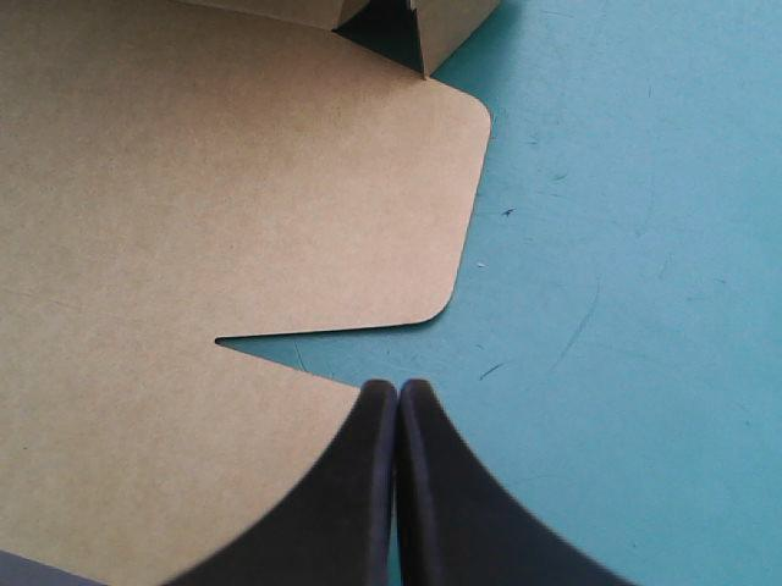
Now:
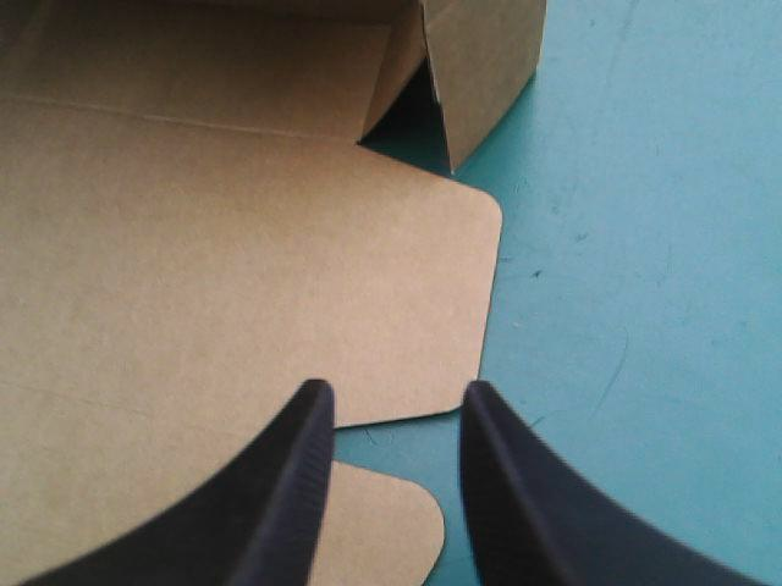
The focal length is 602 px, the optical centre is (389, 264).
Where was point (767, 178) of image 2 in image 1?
[761, 132]
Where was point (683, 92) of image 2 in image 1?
[683, 32]
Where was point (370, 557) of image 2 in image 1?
hidden
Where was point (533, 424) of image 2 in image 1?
[489, 370]
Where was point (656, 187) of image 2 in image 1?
[645, 131]
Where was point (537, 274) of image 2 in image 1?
[507, 212]
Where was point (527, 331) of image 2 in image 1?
[492, 272]
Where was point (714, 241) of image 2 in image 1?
[699, 193]
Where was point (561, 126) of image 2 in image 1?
[550, 55]
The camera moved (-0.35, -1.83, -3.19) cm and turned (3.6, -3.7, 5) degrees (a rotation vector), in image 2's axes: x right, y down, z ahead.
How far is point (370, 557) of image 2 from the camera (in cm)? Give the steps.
Match in image 1: hidden, so can't triangulate
Estimated depth ≈ 27.7 cm
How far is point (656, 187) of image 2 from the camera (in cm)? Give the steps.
Match in image 1: (645, 131)
Lens distortion: small
With the camera's turn undone = (645, 131) rotated by (-3.6, 3.7, -5) degrees = (677, 143)
Disparity in y = 143 - 187 = -44 px
Pixels from centre = 143 - 264 = -121 px
Depth = (focal length × move down - pixels from centre × move ahead) / disparity = (602 × (-1.83) - (-121) × (-3.19)) / (-44) = (-1101.66 - 385.99) / (-44) = -1487.65 / (-44) = 33.8 cm
